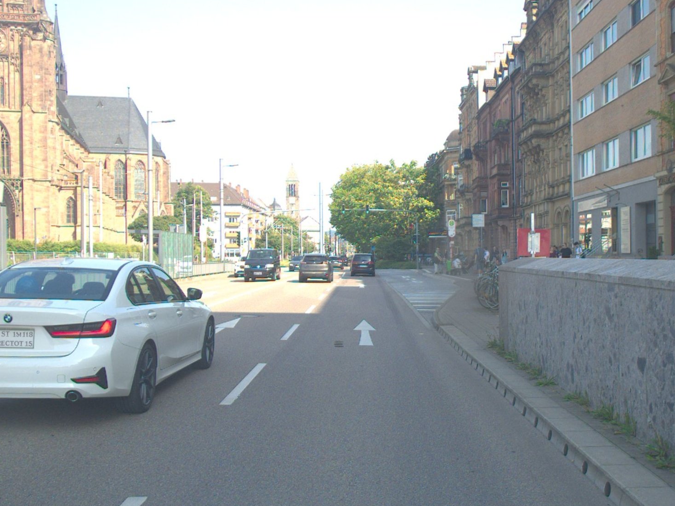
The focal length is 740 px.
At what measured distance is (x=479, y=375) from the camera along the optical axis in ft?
32.3

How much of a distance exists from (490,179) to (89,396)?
62485 mm

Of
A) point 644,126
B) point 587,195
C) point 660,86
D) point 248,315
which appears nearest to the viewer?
point 248,315

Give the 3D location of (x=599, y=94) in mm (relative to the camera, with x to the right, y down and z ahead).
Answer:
(14493, -8388, 40303)

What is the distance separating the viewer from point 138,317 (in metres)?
7.23

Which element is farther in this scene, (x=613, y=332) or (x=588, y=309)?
(x=588, y=309)

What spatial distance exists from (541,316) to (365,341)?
5.23 m

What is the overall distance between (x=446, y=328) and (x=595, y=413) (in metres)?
8.38

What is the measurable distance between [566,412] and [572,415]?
4.7 inches

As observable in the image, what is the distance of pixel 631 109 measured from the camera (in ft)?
116

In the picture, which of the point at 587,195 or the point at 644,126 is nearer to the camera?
the point at 644,126

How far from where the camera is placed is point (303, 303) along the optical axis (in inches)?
943

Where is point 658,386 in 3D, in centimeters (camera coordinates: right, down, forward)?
(242, 96, 546)

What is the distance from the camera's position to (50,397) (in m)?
5.84

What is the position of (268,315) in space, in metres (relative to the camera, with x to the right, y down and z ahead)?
(-1.76, 1.53, 19.22)

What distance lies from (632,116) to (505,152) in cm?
2964

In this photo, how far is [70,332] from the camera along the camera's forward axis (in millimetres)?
5935

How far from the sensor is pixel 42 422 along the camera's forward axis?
227 inches

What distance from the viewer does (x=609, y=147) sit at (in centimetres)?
4013

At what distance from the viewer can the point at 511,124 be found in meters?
62.4

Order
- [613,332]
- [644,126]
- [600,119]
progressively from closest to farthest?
1. [613,332]
2. [644,126]
3. [600,119]

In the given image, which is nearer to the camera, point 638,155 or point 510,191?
point 638,155

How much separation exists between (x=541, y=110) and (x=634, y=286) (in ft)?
163
